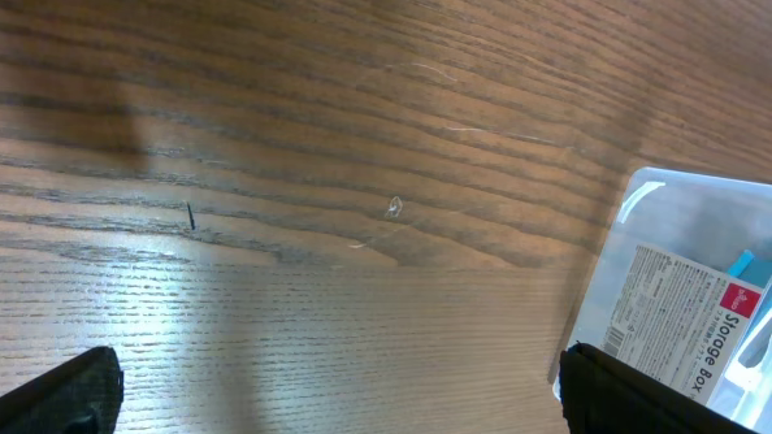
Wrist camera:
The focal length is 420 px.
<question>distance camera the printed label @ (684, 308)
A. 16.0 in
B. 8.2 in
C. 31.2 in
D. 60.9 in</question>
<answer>B</answer>
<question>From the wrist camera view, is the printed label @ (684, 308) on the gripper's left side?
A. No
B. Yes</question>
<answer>A</answer>
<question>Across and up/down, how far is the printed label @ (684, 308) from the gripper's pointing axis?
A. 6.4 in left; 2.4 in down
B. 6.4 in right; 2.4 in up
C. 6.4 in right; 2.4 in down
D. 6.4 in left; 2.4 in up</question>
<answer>C</answer>
